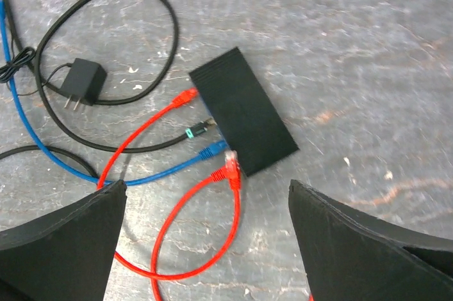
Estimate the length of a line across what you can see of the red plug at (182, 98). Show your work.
Real size ≈ 3.5 cm
Edge pixels: (172, 107), (195, 88)
Size in pixels = √((195 - 172)² + (107 - 88)²) = 30 px
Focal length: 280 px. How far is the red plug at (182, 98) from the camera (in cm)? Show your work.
Depth = focal length × real size / size in pixels = 280 × 3.5 / 30 = 32.7 cm
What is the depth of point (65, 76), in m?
0.367
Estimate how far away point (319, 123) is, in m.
0.325
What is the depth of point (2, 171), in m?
0.358
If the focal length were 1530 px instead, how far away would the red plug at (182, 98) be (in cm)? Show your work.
Depth = focal length × real size / size in pixels = 1530 × 3.5 / 30 = 178.5 cm
